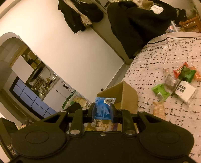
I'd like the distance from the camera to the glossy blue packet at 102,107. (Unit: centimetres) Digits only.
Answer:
13.4
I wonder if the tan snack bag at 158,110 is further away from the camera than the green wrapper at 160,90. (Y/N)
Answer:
N
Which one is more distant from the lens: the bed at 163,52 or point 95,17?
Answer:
point 95,17
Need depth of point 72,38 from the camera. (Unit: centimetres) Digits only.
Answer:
126.6
